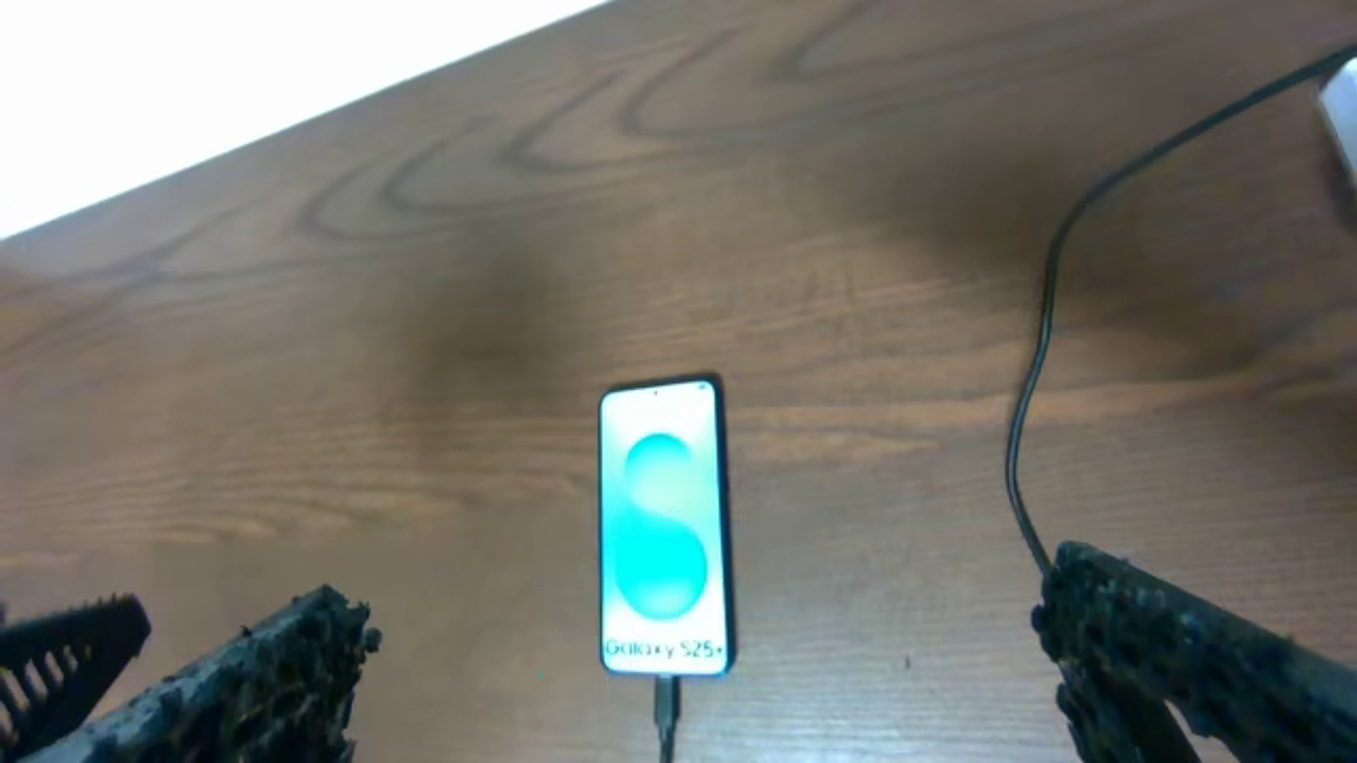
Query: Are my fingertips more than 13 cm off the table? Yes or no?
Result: yes
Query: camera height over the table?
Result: 37.0 cm
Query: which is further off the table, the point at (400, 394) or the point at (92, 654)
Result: the point at (92, 654)
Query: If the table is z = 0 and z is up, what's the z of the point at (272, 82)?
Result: 4.7 cm
